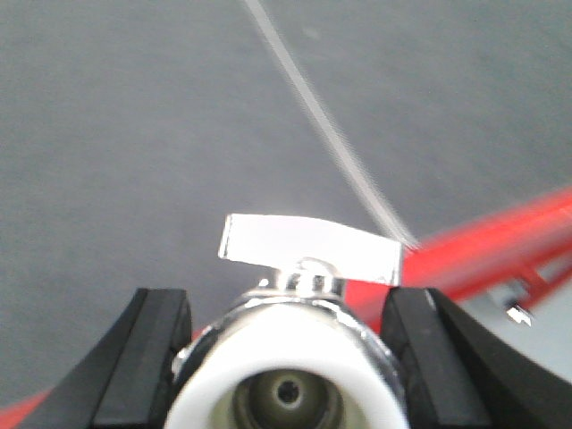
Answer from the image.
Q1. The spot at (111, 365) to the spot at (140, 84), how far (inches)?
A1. It's about 24.3 inches.

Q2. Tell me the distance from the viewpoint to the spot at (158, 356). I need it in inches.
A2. That's 3.3 inches.

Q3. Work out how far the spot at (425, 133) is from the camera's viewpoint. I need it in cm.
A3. The camera is 59.9 centimetres from the spot at (425, 133).

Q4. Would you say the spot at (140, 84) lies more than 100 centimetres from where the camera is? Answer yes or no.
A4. no

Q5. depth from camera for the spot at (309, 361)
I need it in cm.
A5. About 7.8 centimetres.

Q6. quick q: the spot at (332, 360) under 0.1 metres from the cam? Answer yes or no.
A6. yes

